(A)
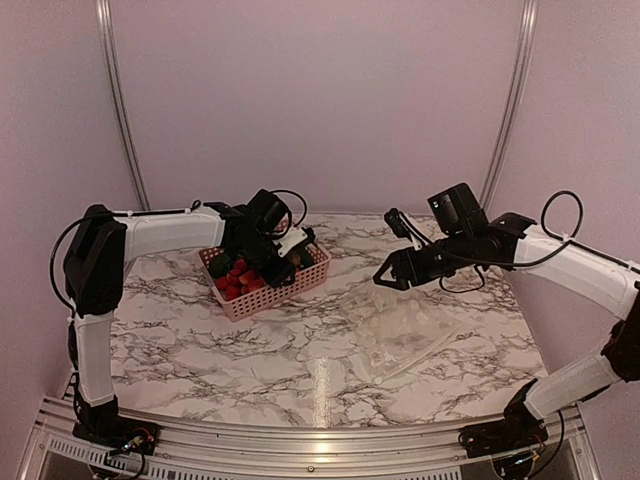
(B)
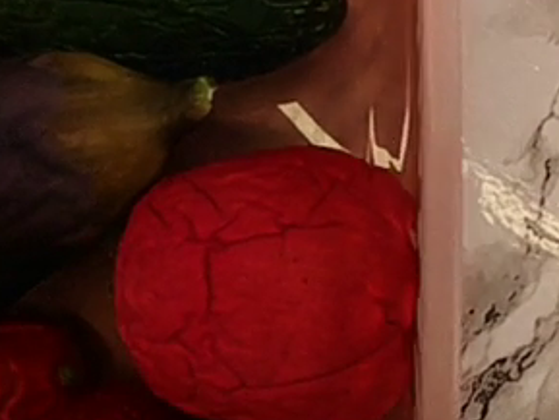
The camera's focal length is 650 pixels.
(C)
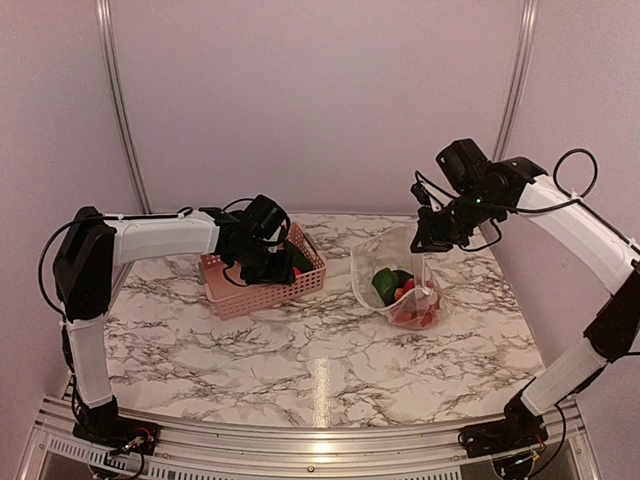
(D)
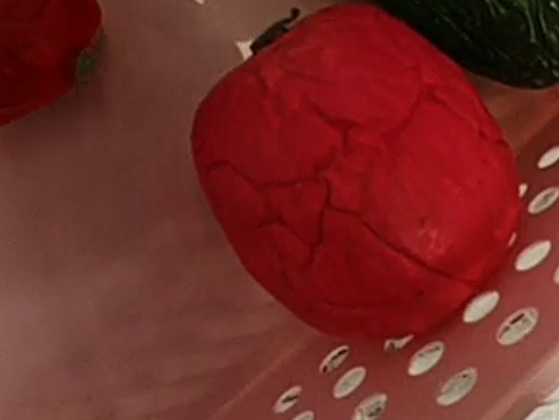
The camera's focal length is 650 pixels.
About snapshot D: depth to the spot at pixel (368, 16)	0.12 m
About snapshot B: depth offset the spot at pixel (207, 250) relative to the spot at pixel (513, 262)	-0.05 m
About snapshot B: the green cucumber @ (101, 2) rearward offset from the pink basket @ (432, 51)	0.06 m
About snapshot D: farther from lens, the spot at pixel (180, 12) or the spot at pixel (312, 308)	the spot at pixel (180, 12)
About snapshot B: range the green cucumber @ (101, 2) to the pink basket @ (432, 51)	0.09 m
